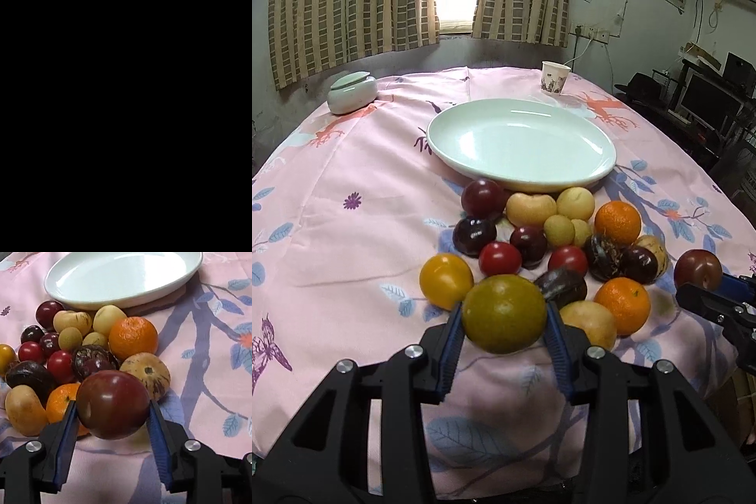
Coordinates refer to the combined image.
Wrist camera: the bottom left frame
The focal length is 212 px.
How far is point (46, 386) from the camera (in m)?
0.183
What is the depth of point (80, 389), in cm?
11.6
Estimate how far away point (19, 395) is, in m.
0.162
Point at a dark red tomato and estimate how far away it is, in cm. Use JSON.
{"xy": [113, 404], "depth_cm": 10.2}
